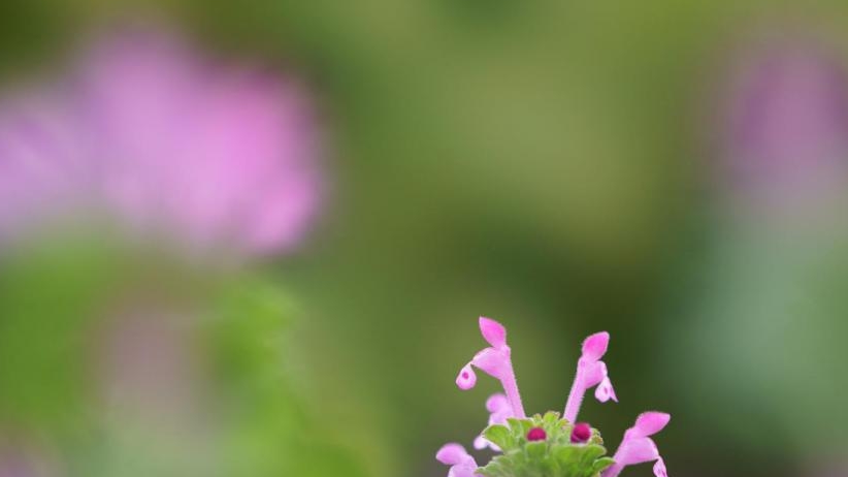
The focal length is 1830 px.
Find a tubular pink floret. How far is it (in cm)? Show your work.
Location: (493, 364)
Edges: (480, 319), (514, 416)
Size in pixels = sqrt((514 - 480)^2 + (416 - 319)^2) = 103 px
Actual size: about 1.4 cm
Distance = focal length * actual size / size in pixels = 1830 * 1.4 / 103 = 24.9 cm
